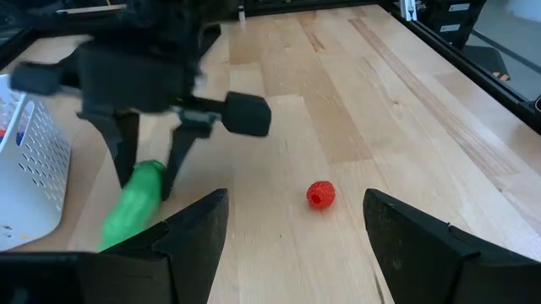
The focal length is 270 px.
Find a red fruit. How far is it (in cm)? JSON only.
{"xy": [319, 193], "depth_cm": 22.9}
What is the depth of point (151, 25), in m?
0.177
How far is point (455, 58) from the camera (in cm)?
40.7
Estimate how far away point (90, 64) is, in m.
0.152
